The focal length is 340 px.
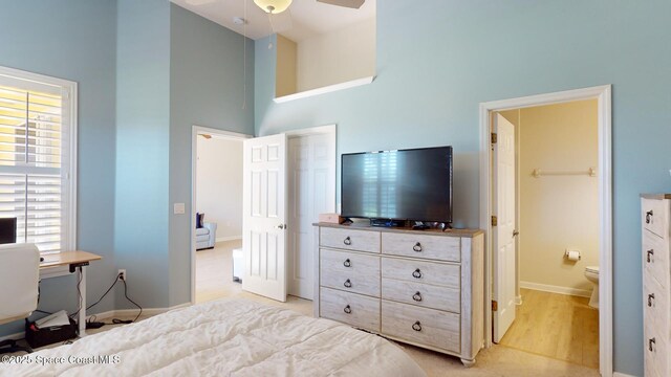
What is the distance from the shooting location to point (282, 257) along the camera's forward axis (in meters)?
4.05

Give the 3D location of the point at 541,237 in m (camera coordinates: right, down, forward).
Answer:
(2.71, 0.64, 4.46)

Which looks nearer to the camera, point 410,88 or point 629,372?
point 629,372

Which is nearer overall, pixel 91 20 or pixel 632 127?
pixel 632 127

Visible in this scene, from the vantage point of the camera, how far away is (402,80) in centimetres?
331

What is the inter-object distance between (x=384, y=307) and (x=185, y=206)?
2452 mm

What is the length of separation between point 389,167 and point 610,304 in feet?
6.16

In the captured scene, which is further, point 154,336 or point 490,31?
point 490,31

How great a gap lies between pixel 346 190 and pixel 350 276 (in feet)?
2.69

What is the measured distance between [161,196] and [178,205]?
0.20 m

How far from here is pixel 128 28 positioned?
3.71m

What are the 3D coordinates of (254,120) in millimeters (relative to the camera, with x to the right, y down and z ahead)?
(-1108, -922, 4629)

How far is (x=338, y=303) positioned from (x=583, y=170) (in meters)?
3.49

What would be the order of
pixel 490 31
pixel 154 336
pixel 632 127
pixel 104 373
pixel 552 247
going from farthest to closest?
pixel 552 247
pixel 490 31
pixel 632 127
pixel 154 336
pixel 104 373

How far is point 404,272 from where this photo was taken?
276cm

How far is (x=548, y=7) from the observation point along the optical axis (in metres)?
2.62

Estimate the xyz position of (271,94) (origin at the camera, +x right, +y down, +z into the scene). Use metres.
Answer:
(-0.85, -1.23, 4.45)

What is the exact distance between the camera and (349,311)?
3.07 meters

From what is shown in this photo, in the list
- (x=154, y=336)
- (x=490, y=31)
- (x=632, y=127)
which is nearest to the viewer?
(x=154, y=336)

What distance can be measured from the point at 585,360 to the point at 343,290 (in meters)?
1.97

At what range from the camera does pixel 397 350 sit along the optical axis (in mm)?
1501

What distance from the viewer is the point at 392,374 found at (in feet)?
4.32

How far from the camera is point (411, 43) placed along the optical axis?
324cm
